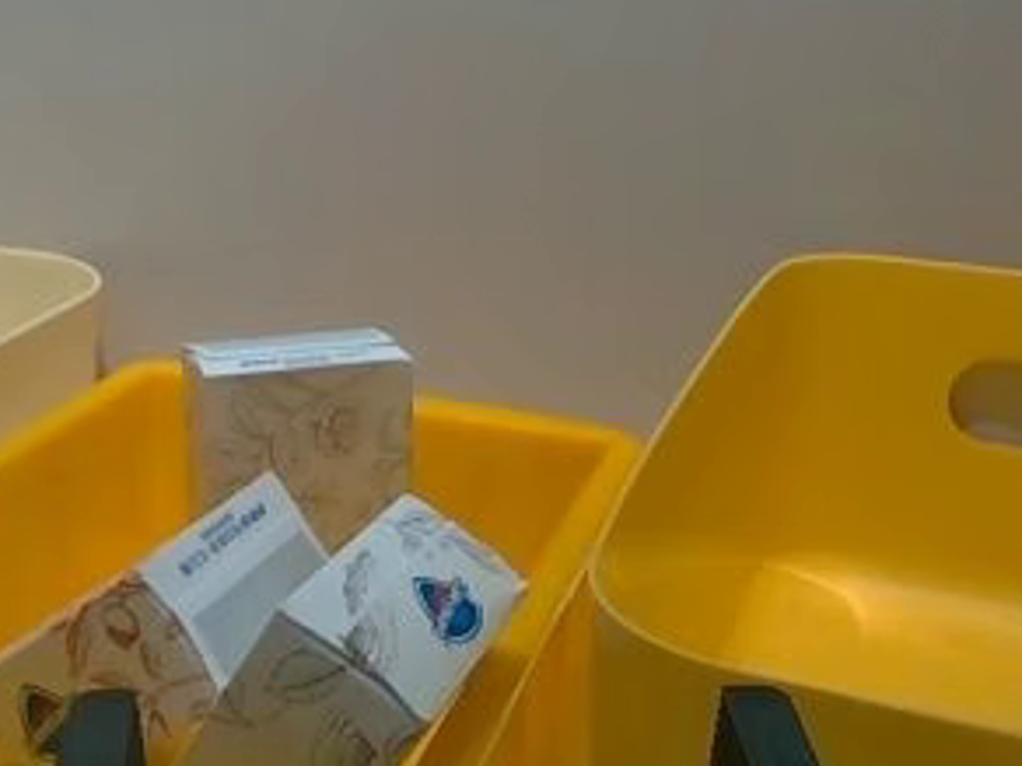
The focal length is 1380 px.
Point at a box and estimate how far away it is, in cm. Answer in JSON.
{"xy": [369, 648], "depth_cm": 24.9}
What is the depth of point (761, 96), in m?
0.451
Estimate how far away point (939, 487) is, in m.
0.465
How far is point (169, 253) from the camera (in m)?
0.560
